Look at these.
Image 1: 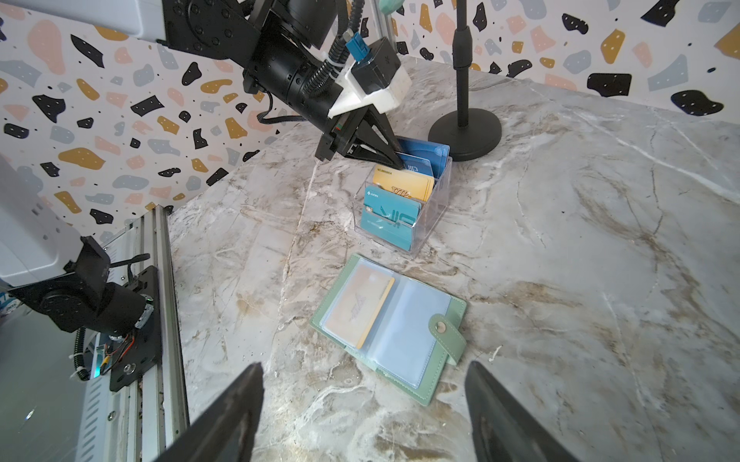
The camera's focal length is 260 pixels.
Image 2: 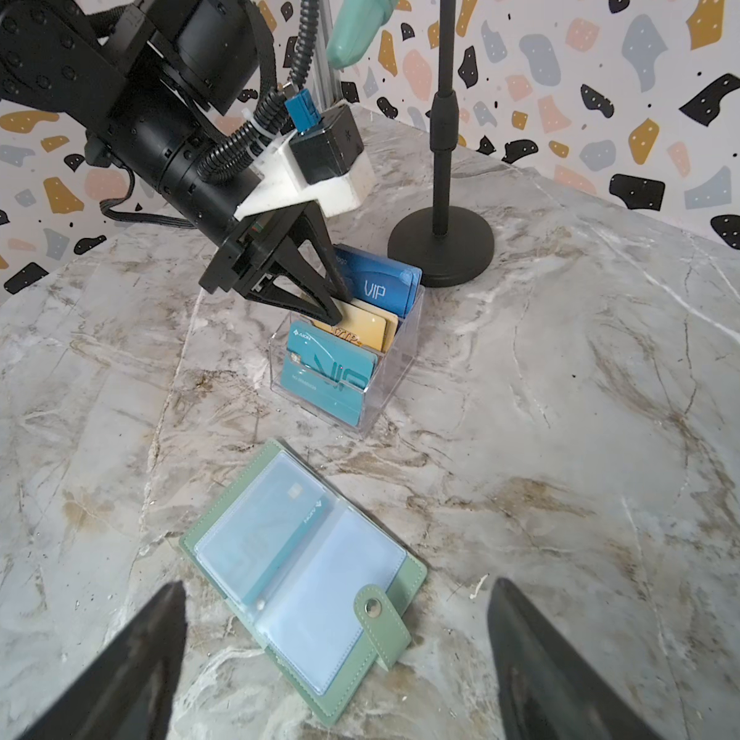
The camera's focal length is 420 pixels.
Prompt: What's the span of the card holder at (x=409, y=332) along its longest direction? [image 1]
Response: About 16.5cm

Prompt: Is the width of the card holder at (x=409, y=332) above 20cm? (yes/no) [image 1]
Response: No

